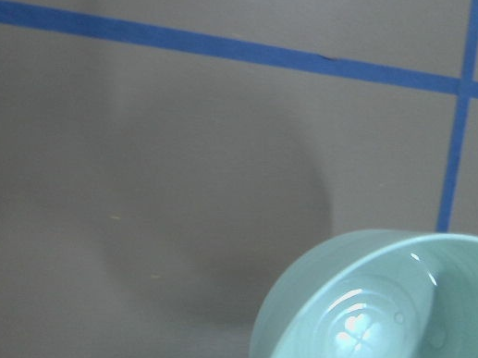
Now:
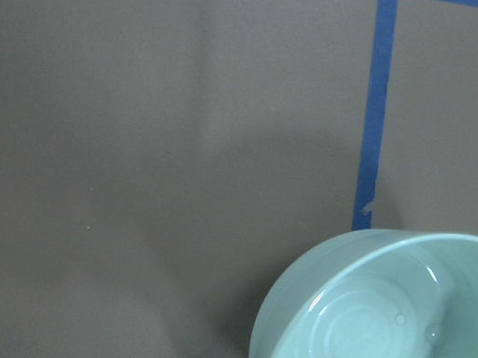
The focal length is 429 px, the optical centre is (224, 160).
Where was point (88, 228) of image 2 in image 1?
[255, 279]
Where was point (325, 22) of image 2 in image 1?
[422, 121]
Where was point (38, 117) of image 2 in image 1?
[226, 198]
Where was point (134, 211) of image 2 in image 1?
[287, 265]
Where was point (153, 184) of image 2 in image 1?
[300, 244]
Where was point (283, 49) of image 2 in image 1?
[393, 142]
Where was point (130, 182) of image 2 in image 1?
[286, 244]
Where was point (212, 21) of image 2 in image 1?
[347, 124]
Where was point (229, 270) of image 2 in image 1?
hidden
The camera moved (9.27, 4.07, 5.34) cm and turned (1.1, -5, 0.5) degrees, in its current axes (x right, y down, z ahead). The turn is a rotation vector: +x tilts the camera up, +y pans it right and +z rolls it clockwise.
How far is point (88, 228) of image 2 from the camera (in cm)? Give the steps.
Same point in image 1: (255, 279)
Lens distortion: small
Corrected for the turn = (255, 279) rotated by (-1.1, 5, -0.5) degrees = (294, 289)
Parallax in x = 294 - 88 = 206 px
Pixels from centre = 294 - 224 = 70 px
Depth = (focal length · move right - pixels from centre · move ahead) / parallax = (429 · 9.27 - 70 · 5.34) / 206 = (3976.83 - 373.8) / 206 = 3603.03 / 206 = 17.5 cm
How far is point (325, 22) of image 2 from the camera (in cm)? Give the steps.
Same point in image 1: (422, 121)
Lens distortion: small
Corrected for the turn = (422, 121) rotated by (-1.1, 5, -0.5) degrees = (469, 126)
Parallax in x = 469 - 325 = 144 px
Pixels from centre = 469 - 224 = 245 px
Depth = (focal length · move right - pixels from centre · move ahead) / parallax = (429 · 9.27 - 245 · 5.34) / 144 = (3976.83 - 1308.3) / 144 = 2668.53 / 144 = 18.5 cm
